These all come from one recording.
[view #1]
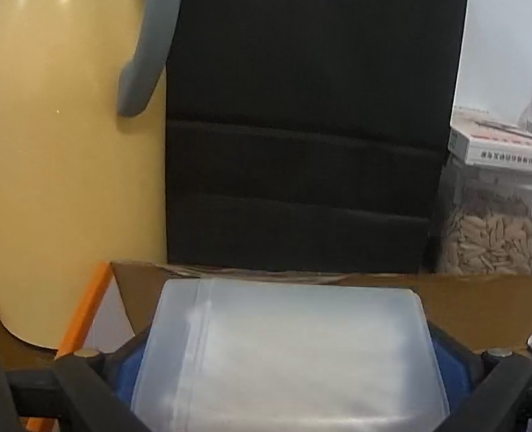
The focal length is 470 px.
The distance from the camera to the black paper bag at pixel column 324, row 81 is 372 mm.
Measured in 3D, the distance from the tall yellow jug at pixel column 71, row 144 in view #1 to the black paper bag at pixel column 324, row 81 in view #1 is 211 mm.
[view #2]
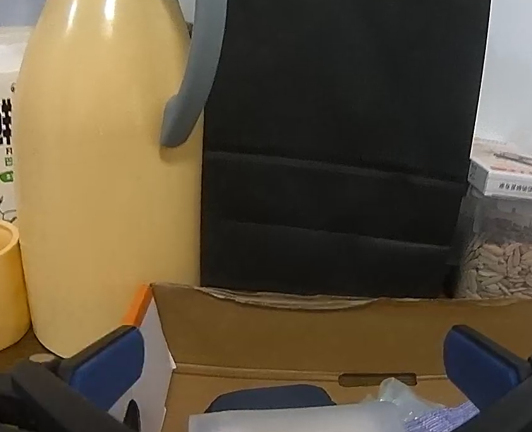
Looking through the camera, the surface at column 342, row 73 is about 384 mm away.
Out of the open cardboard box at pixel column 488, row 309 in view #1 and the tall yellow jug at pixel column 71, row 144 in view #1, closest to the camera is the tall yellow jug.
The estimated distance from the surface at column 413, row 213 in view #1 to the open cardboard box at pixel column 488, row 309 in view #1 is 123 mm.
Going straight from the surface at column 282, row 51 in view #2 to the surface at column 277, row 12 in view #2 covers 35 mm.
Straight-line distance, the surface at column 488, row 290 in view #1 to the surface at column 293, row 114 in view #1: 208 mm.
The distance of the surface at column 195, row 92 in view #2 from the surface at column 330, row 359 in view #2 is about 197 mm.
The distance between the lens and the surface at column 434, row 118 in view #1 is 367 mm.
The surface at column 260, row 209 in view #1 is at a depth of 412 mm.
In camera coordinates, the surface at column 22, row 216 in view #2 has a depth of 296 mm.
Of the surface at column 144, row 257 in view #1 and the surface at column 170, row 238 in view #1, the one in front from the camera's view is the surface at column 144, row 257 in view #1.
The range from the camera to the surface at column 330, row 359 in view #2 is 315 mm.
